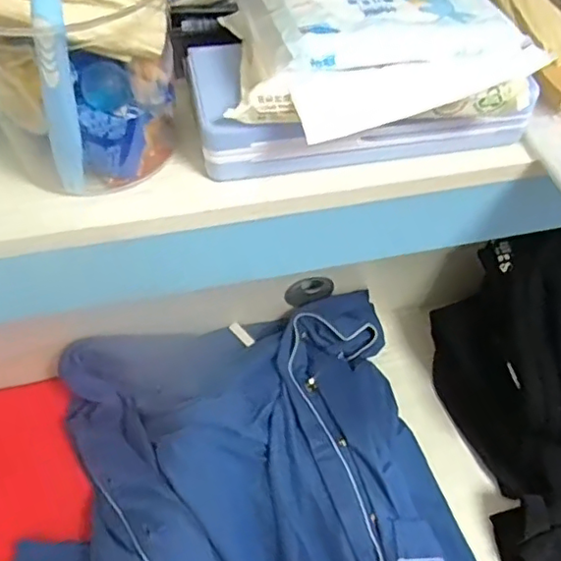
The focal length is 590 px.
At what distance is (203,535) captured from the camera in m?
0.627

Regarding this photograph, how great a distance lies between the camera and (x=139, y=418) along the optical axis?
73.6cm

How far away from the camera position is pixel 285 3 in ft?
1.072

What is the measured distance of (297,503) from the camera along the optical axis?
0.663m

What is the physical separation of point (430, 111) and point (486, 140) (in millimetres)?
66

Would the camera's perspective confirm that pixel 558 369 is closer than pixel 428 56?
No

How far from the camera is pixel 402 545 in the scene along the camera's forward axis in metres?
0.639

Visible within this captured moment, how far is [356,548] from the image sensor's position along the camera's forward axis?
64.2 cm

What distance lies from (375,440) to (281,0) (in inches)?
19.78

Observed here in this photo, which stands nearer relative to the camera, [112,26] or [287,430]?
[112,26]

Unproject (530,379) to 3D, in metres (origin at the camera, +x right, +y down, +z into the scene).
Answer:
(0.279, 0.111, 0.652)

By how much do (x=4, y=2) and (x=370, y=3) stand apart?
0.185m

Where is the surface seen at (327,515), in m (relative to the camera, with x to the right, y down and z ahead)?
(0.052, 0.259, 0.654)

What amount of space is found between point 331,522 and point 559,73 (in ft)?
1.636

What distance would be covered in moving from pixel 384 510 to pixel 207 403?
241mm

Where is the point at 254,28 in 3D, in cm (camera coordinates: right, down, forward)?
(-1.3, -13.4, 31.8)

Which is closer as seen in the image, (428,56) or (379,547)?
(428,56)

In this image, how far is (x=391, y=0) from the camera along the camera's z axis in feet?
1.081

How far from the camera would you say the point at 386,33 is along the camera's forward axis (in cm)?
30.9

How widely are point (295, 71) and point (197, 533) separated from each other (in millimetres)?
504

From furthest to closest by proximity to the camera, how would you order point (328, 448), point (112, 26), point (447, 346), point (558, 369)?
1. point (447, 346)
2. point (328, 448)
3. point (558, 369)
4. point (112, 26)

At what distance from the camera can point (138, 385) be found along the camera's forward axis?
0.761 metres

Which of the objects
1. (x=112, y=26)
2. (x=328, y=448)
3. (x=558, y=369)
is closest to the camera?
(x=112, y=26)
